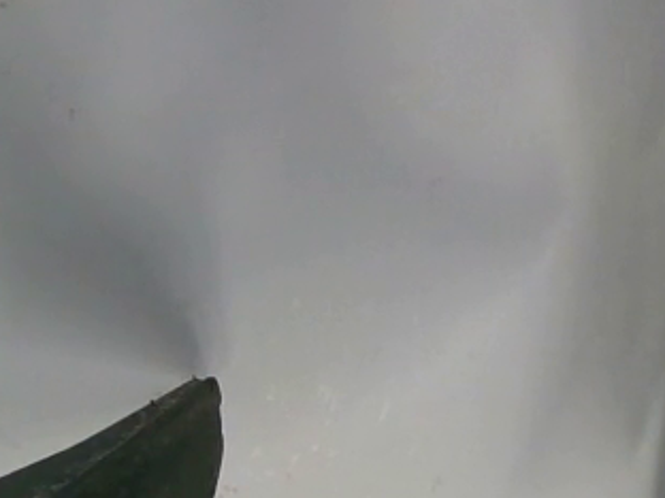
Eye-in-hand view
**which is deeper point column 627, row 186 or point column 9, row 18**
point column 627, row 186

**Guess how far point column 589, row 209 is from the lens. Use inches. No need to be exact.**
7 inches

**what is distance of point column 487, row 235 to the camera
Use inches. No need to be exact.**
7 inches

